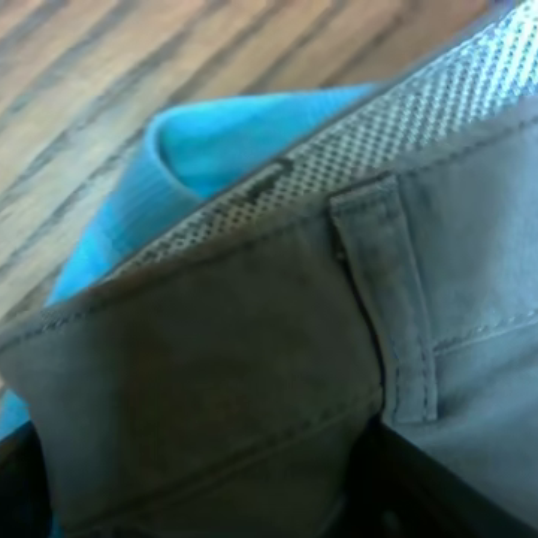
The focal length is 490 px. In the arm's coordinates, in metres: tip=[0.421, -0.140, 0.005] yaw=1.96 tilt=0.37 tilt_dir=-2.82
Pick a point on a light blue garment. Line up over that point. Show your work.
Light blue garment: at (212, 139)
Spot straight below the gripper: (202, 445)
Error right in the picture ≈ 0.002 m
Error up in the picture ≈ 0.060 m
Picture right, in the arm's axes = (cos(yaw), sin(yaw)) = (cos(1.96), sin(1.96)) = (-0.379, 0.925)
Picture up, in the arm's axes = (-sin(yaw), cos(yaw)) = (-0.925, -0.379)
Move = error right × picture right + error up × picture up = 0.002 × (-0.379, 0.925) + 0.060 × (-0.925, -0.379) = (-0.056, -0.021) m
Target = tip + move = (0.421, -0.140) + (-0.056, -0.021) = (0.365, -0.161) m
Length of the move = √((-0.056)² + (-0.021)²) = 0.060 m
Lined up before the move (within 0.02 m)? 0.060 ≥ 0.02, so no
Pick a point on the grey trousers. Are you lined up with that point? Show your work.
Grey trousers: at (444, 296)
Spot straight below the gripper: (202, 445)
Error right in the picture ≈ 0.039 m
Error up in the picture ≈ 0.031 m
Picture right, in the arm's axes = (cos(yaw), sin(yaw)) = (cos(1.96), sin(1.96)) = (-0.379, 0.925)
Picture up, in the arm's axes = (-sin(yaw), cos(yaw)) = (-0.925, -0.379)
Move = error right × picture right + error up × picture up = 0.039 × (-0.379, 0.925) + 0.031 × (-0.925, -0.379) = (-0.043, 0.024) m
Target = tip + move = (0.421, -0.140) + (-0.043, 0.024) = (0.378, -0.116) m
Length of the move = √((-0.043)² + 0.024²) = 0.049 m
Lined up (within 0.02 m)? 0.049 ≥ 0.02, so no
